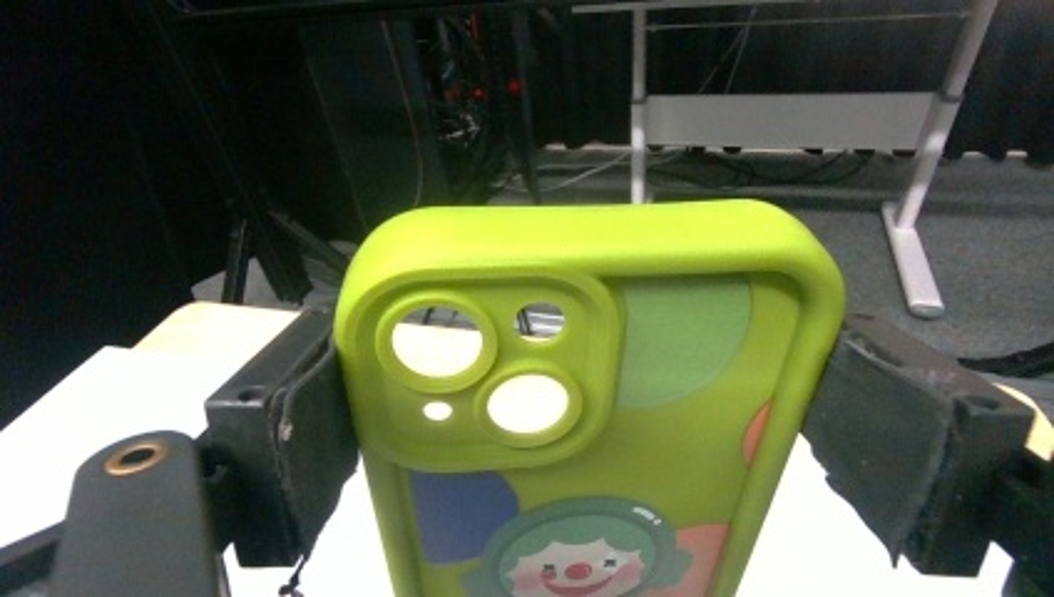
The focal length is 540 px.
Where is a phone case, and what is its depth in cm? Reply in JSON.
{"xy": [582, 344], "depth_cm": 7.6}
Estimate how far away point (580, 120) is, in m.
2.10
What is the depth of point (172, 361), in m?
0.50
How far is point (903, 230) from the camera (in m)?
1.50
